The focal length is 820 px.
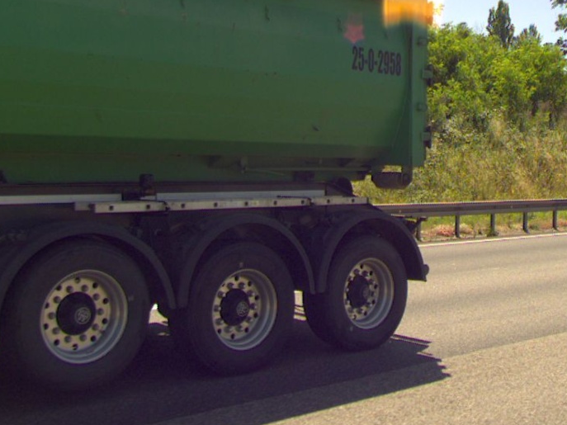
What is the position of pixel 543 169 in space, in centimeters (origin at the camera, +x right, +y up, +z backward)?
(851, 136, -2614)

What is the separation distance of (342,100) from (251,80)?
961 millimetres

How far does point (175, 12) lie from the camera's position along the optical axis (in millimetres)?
5865

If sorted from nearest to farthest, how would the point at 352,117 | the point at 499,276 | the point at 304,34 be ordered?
the point at 304,34 → the point at 352,117 → the point at 499,276

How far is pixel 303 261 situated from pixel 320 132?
106 centimetres

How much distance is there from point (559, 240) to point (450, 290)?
24.6 feet

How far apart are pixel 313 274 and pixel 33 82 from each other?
8.65 feet

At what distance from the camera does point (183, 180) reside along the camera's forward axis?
21.6 ft

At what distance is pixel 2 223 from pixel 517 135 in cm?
2340

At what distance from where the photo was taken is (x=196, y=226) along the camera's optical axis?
6.21 metres

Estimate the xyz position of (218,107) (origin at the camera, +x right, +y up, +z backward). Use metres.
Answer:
(-0.48, 0.77, -6.23)

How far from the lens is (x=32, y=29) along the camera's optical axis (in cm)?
527

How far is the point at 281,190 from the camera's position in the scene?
7.15m

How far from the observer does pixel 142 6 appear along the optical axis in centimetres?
572

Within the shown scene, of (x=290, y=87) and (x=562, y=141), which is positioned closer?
(x=290, y=87)

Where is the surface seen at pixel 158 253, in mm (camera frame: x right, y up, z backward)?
(-1051, -330, -7105)

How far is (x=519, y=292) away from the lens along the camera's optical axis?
9.90 meters

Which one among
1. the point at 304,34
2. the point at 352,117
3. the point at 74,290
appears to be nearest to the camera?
the point at 74,290

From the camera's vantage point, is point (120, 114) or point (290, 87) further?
point (290, 87)

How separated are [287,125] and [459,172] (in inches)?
676

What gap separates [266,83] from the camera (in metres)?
6.38

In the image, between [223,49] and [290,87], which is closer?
[223,49]

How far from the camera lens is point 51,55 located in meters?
5.35
